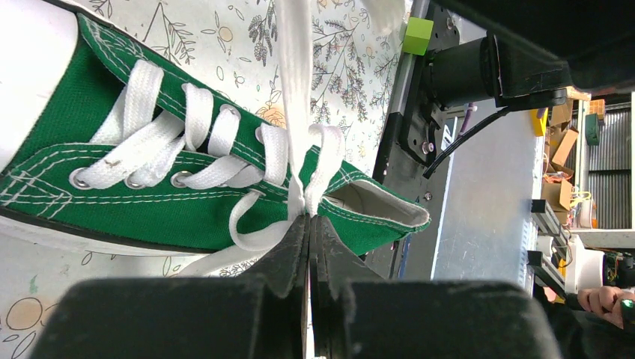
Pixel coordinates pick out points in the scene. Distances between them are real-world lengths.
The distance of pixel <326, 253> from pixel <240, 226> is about 7 centimeters.
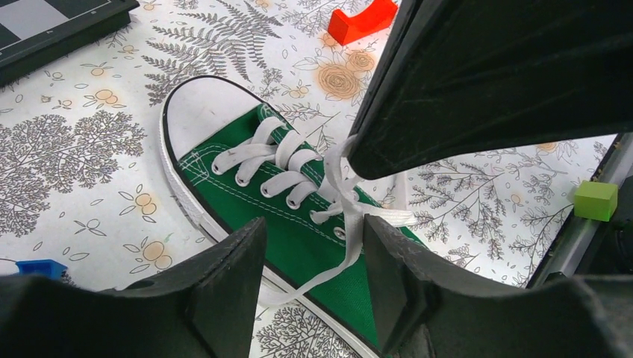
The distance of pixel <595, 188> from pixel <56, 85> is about 46 centimeters.
